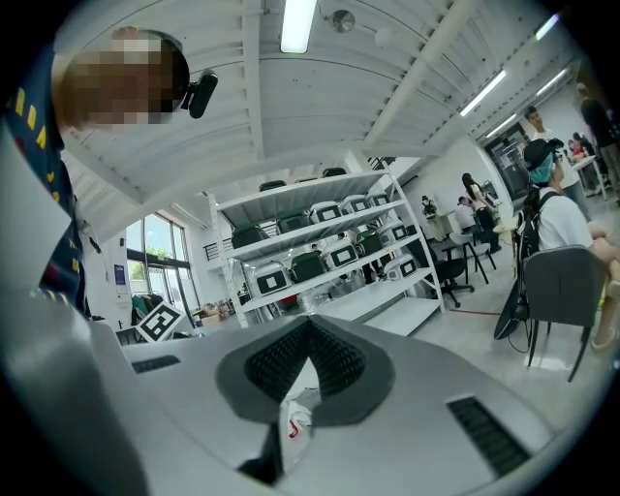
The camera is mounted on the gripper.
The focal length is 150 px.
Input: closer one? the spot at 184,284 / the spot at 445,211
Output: the spot at 445,211
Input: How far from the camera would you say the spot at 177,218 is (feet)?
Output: 18.5 ft
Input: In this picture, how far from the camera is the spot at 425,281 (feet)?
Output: 5.0 ft
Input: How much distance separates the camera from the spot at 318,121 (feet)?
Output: 5.7 ft
